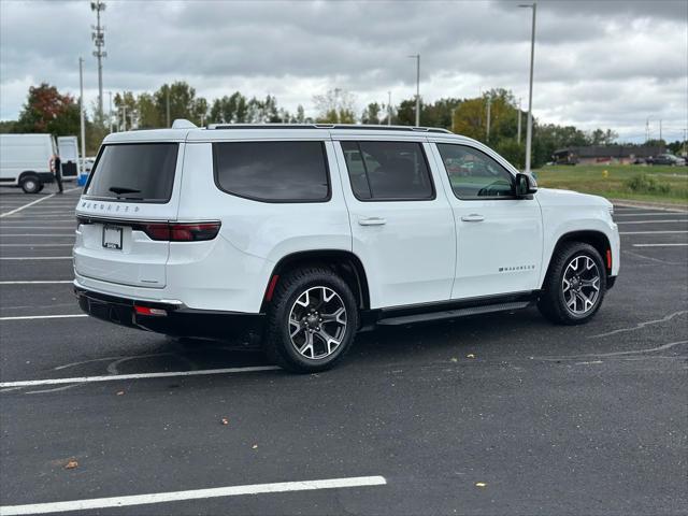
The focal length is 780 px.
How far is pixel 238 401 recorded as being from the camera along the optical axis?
18.5 feet

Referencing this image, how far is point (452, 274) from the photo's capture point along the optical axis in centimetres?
686

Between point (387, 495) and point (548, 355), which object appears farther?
point (548, 355)

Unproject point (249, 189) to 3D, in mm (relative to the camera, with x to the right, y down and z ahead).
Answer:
(-716, -519, 5918)

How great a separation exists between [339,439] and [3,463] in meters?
1.97

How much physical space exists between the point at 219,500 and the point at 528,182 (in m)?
4.48

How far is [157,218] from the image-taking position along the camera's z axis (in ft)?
18.4

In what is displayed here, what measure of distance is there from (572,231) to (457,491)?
14.0ft

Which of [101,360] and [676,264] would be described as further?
[676,264]

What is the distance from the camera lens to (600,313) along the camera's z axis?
8617mm

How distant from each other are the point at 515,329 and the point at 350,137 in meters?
2.77

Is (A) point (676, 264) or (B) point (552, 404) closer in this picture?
(B) point (552, 404)

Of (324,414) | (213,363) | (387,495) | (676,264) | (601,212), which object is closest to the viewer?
(387,495)

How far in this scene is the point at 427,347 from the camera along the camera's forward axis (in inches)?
283

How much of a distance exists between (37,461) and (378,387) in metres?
2.52

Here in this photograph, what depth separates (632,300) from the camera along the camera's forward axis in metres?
9.38

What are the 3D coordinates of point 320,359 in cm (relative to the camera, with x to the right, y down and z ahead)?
(-19, 82, 627)

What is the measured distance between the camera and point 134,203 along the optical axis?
19.1 feet

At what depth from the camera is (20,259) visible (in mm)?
13102

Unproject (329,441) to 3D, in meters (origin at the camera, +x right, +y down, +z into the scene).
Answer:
(-0.09, 1.14, 4.84)

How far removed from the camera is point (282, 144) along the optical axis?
6176 mm

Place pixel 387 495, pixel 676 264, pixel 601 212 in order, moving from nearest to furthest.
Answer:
pixel 387 495 < pixel 601 212 < pixel 676 264

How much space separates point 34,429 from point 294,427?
1.68m
